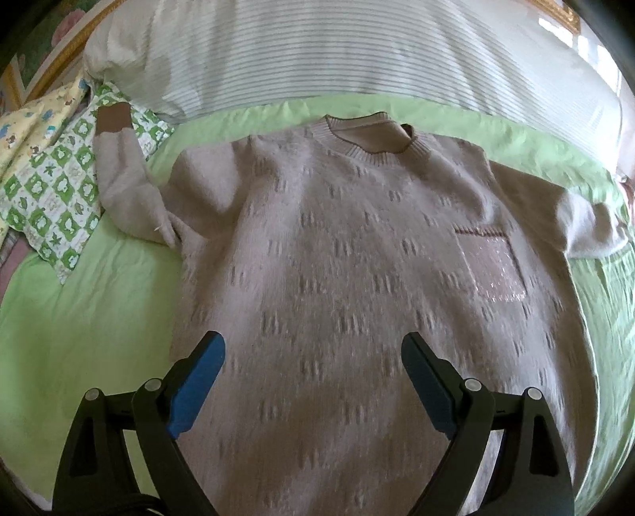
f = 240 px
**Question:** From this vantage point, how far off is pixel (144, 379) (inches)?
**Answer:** 6.9 inches

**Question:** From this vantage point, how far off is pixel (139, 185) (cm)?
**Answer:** 31.9 centimeters

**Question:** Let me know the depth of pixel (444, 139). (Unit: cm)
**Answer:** 31.6 centimeters

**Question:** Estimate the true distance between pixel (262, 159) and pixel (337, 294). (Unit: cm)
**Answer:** 20.2 centimeters

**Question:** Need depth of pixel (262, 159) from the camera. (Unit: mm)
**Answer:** 293 millimeters

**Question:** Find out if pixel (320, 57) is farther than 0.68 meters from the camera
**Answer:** No

